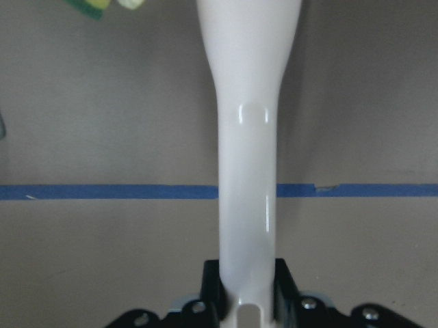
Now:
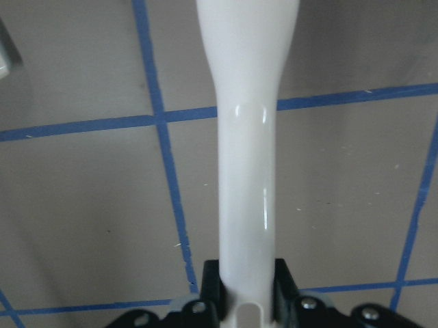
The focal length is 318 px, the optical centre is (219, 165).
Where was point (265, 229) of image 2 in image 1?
moved
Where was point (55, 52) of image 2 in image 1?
[97, 87]
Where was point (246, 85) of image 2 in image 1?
moved
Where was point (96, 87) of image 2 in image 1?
[148, 143]
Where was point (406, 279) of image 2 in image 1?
out of view
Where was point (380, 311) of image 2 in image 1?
on the gripper
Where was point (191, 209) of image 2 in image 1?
hidden
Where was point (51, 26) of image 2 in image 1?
[102, 49]
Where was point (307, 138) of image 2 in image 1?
[399, 231]
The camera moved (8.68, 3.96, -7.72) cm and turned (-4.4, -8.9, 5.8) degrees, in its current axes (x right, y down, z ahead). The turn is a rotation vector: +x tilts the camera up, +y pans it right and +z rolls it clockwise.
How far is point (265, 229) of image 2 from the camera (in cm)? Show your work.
Same point in image 1: it moved, so can't triangulate
Depth ≈ 12.3 cm
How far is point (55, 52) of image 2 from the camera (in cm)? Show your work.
Same point in image 1: (97, 87)
Lens distortion: small
Corrected for the turn = (97, 87) rotated by (4.4, 8.9, -5.8) degrees = (141, 75)
Parallax in x = 141 − 55 = 86 px
Pixels from centre = 141 − 219 = -78 px
Depth = (focal length × move right − pixels from centre × move ahead) ÷ parallax = (318 × 8.68 − (-78) × (-7.72)) ÷ 86 = (2760.24 − 602.16) ÷ 86 = 2158.08 ÷ 86 = 25.1 cm
